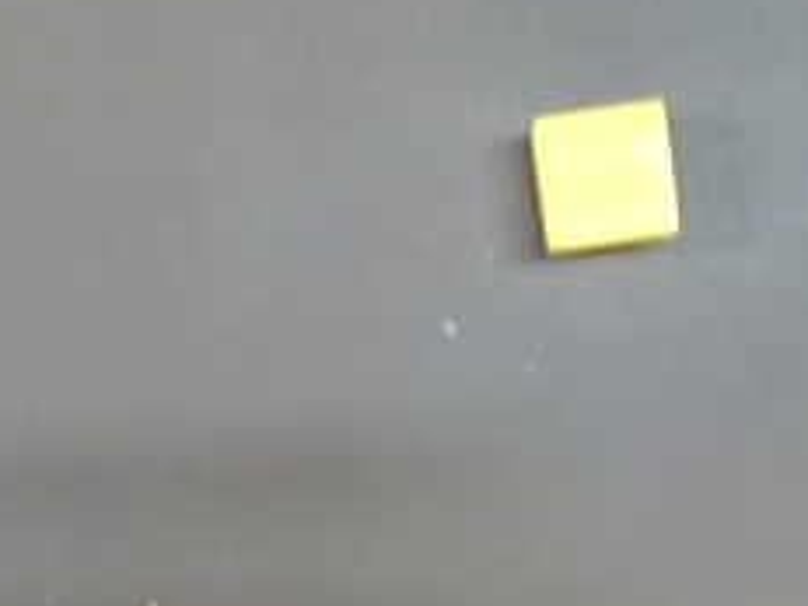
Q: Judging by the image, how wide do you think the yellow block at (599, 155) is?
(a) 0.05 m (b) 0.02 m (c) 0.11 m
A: (a) 0.05 m
